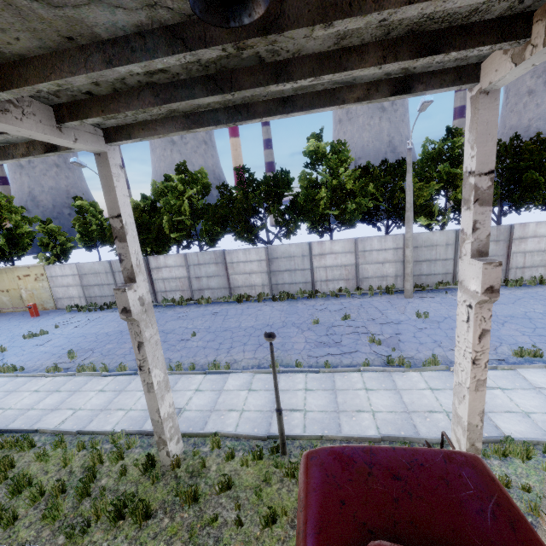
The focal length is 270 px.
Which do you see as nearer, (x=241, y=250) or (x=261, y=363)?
(x=261, y=363)

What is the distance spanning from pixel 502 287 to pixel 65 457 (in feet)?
72.4

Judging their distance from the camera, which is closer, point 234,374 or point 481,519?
point 481,519

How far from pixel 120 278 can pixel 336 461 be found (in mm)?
22230

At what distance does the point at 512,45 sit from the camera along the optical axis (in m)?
3.44

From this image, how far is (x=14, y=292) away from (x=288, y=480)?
91.1 feet

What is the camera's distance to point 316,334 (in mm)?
13297

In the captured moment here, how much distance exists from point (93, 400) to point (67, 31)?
11160 mm

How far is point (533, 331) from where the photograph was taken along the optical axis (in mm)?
11477

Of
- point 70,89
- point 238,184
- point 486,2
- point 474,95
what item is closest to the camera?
point 486,2

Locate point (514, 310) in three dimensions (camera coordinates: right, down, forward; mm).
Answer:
(11925, 1878, 13508)

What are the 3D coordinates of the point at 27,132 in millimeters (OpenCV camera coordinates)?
(-3597, -2058, 4004)

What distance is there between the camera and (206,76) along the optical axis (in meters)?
3.91

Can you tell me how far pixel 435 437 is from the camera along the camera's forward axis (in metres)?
6.88

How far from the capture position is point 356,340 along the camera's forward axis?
1231cm

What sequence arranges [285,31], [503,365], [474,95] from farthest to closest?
1. [503,365]
2. [474,95]
3. [285,31]

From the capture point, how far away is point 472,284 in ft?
16.3

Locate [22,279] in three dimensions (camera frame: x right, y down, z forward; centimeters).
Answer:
(-2058, 53, 2244)

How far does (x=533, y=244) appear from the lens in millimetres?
16688

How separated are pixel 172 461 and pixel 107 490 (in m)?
1.56

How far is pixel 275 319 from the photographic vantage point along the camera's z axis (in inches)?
618

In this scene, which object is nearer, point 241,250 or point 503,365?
point 503,365

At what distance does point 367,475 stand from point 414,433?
6.10m
